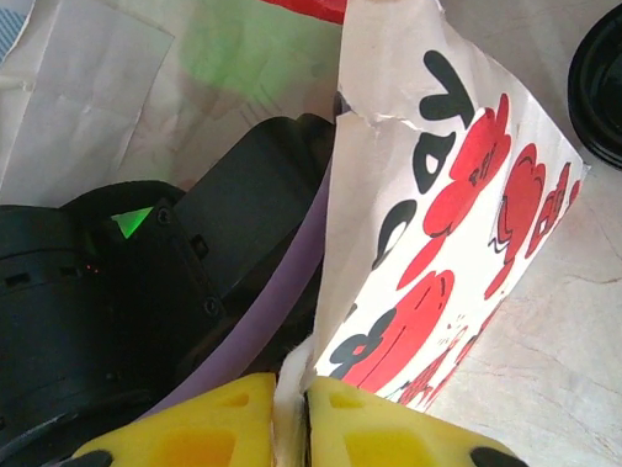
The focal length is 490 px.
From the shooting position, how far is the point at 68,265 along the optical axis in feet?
0.474

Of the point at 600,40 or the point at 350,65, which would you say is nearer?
the point at 350,65

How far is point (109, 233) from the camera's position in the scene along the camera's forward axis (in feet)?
0.587

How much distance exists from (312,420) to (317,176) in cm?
8.2

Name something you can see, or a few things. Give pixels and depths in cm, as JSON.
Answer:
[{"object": "bench", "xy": [609, 327], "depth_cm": 28.4}]

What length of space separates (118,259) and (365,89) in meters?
0.127

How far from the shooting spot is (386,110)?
0.084 metres

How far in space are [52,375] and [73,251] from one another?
0.042 m

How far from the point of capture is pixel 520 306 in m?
0.309

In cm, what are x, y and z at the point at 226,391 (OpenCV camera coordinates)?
(-1.4, 2.7, 8.2)

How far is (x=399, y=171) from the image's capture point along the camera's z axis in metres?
0.090

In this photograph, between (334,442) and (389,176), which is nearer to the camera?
(334,442)

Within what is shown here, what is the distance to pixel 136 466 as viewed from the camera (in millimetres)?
60

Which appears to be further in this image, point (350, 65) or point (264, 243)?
point (264, 243)

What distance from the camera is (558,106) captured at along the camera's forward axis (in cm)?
29.7

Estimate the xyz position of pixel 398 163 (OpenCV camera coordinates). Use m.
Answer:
(0.016, -0.013, 0.088)

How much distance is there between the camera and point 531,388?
1.004 feet

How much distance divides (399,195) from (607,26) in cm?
22.1
